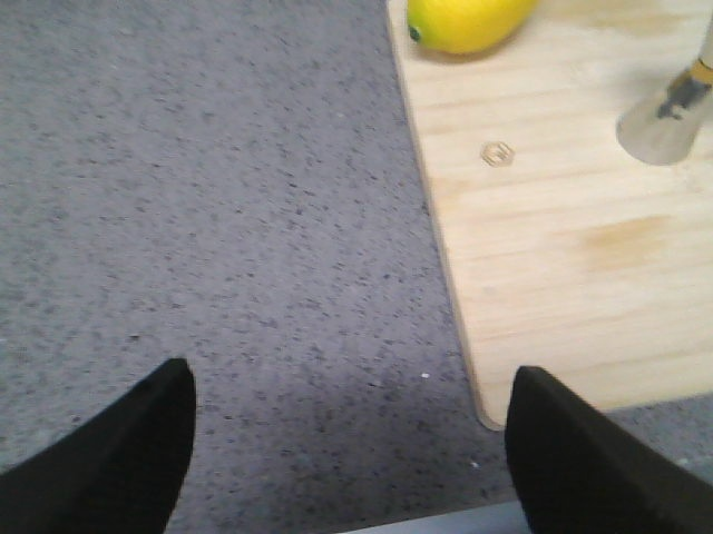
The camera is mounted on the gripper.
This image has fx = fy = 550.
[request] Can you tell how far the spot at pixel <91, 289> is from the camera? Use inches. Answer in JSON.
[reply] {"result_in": 11.0}
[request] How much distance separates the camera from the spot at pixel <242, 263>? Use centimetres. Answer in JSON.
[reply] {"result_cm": 28.6}
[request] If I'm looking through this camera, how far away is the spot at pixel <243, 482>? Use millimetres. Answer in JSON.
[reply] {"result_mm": 236}
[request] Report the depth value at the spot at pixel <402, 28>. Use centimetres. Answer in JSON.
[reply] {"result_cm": 34.0}
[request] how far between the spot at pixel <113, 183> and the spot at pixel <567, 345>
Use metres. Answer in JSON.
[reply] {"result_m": 0.251}
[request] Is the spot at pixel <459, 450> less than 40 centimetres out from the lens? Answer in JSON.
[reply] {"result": true}
